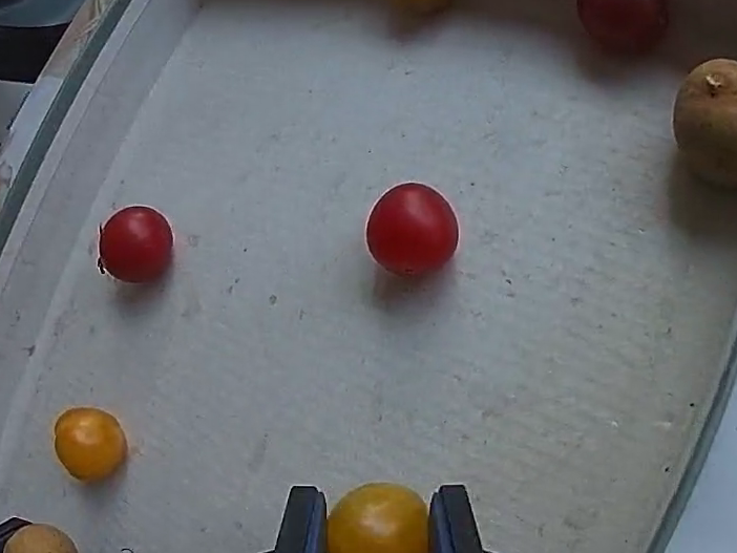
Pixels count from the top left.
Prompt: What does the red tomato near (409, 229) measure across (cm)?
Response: 2.1 cm.

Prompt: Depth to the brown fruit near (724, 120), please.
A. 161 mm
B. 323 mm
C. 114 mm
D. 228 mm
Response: C.

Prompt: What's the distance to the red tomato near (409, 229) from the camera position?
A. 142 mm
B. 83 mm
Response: A.

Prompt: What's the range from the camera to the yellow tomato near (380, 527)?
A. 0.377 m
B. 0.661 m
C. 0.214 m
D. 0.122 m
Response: D.

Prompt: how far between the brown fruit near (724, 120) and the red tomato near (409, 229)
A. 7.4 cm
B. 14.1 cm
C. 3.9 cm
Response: A.

